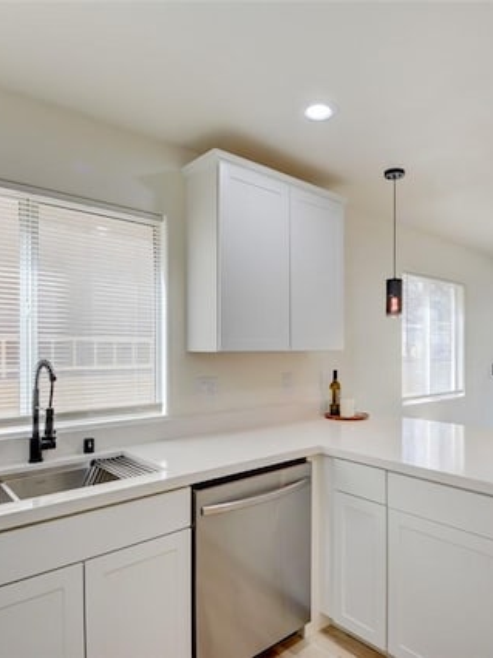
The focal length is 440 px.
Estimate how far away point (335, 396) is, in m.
3.07
